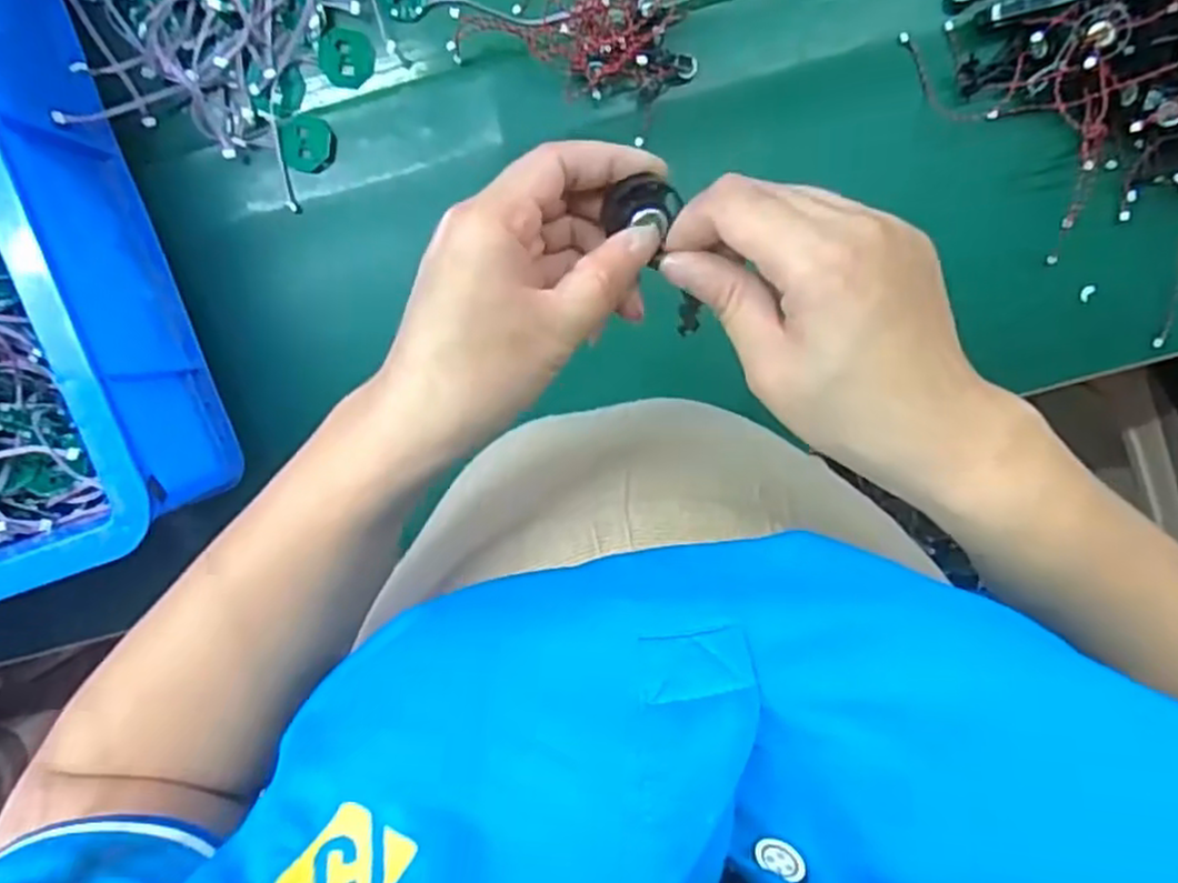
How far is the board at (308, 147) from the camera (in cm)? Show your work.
Opposite edges: (307, 113), (307, 174)
Actual span ≈ 3.9 cm
Span in the image = 174 - 113 = 61 px
Focal length ≈ 800 px
Depth = focal length * actual span / span in the image = 800 * 3.9 / 61 = 51.1 cm
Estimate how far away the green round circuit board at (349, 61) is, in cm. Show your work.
Opposite edges: (347, 28), (347, 88)
Actual span ≈ 3.9 cm
Span in the image = 88 - 28 = 60 px
Depth = focal length * actual span / span in the image = 800 * 3.9 / 60 = 52.0 cm
